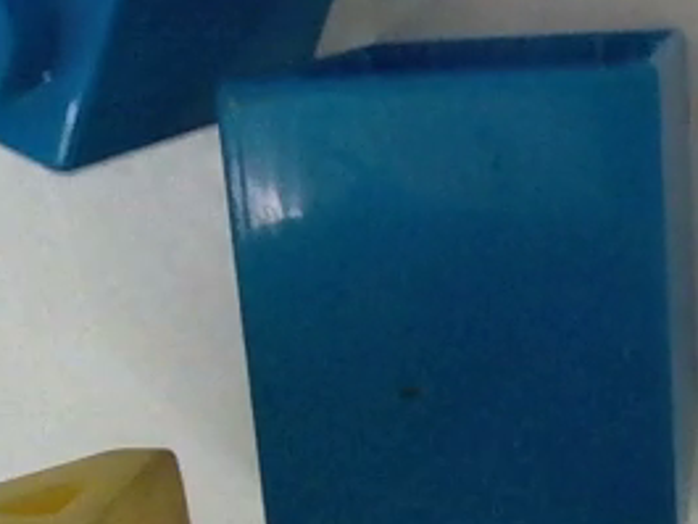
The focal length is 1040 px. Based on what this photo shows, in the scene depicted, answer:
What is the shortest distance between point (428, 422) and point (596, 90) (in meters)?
0.027

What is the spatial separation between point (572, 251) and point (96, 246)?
67mm

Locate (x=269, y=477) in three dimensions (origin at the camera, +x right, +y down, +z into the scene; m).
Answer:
(-0.006, 0.016, 0.082)

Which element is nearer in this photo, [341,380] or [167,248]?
[341,380]

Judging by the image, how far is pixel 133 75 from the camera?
0.244ft

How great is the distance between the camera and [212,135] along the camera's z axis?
112 millimetres

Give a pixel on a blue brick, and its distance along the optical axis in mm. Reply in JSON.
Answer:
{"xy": [462, 293], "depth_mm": 73}

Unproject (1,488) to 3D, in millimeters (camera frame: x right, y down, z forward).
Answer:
(-27, 18, 90)

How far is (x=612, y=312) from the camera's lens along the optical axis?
69 mm

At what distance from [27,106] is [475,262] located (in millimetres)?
32

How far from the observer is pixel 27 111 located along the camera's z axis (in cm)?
7.2

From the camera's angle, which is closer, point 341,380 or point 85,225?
point 341,380

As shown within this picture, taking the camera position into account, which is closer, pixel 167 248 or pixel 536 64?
pixel 536 64

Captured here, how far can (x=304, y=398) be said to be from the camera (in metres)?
0.079

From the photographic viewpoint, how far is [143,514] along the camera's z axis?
91 mm

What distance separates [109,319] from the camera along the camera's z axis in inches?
4.84

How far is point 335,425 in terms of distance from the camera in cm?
7.9
